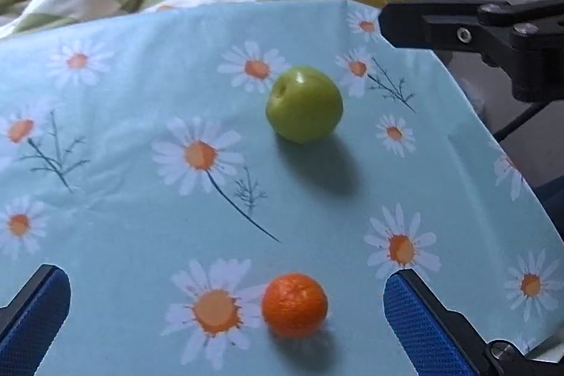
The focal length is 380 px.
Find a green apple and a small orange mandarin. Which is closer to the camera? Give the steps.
Green apple: at (305, 104), depth ≈ 23.8 cm
Small orange mandarin: at (294, 305), depth ≈ 18.2 cm
Comparison: 18.2 < 23.8
Closer: small orange mandarin
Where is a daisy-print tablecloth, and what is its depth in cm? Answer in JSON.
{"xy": [122, 216], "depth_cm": 22.4}
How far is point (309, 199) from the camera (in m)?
0.250
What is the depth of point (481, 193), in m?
0.263
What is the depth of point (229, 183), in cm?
24.7
